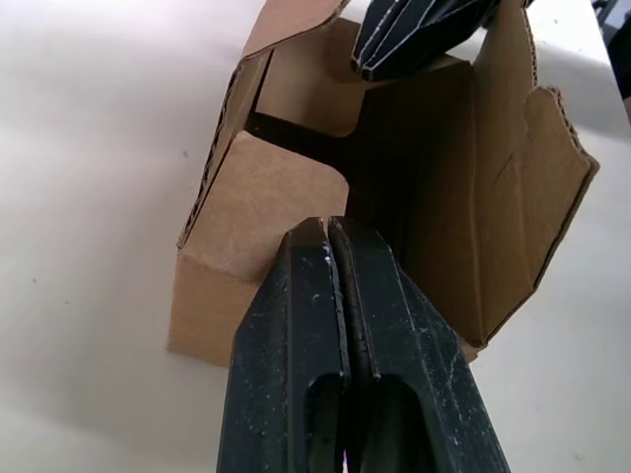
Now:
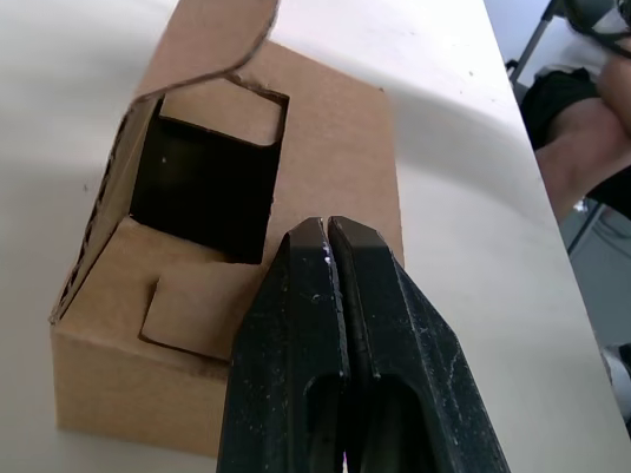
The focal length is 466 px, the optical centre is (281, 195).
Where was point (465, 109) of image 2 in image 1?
[548, 59]
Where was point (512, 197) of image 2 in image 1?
[599, 151]
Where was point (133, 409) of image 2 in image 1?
hidden
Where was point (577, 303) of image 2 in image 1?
out of view
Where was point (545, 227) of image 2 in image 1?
out of view
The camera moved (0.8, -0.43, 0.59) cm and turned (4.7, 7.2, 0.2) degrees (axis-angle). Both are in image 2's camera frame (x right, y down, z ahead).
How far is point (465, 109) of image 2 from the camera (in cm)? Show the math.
Match in image 1: (548, 59)
Lens distortion: small
Corrected for the turn = (548, 59) rotated by (-4.7, -7.2, -0.2) degrees = (470, 106)
Parallax in x = 470 - 465 = 5 px, too small to triangulate
Depth: about 31.9 cm
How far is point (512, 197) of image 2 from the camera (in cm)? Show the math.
Match in image 1: (599, 151)
Lens distortion: small
Corrected for the turn = (599, 151) rotated by (-4.7, -7.2, -0.2) degrees = (518, 190)
Parallax in y = 190 - 197 = -7 px, too small to triangulate
Depth: about 26.3 cm
